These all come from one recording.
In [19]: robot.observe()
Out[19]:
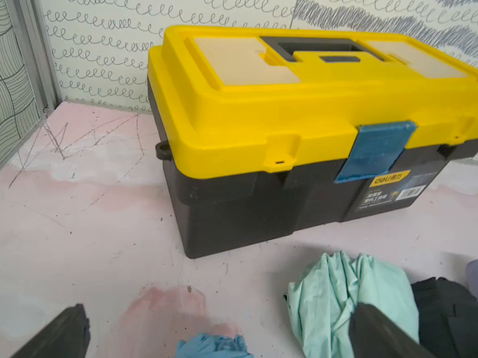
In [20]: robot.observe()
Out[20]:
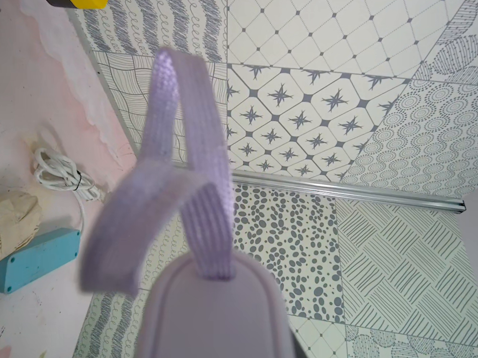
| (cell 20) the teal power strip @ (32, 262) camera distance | 393 millimetres. |
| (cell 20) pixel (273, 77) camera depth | 557 millimetres. |
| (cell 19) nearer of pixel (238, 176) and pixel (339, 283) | Pixel (238, 176). |
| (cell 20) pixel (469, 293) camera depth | 761 millimetres. |
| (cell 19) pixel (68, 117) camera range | 434 millimetres. |
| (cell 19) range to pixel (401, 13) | 412 millimetres. |
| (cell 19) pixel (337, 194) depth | 311 millimetres. |
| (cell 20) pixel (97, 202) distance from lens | 606 millimetres. |
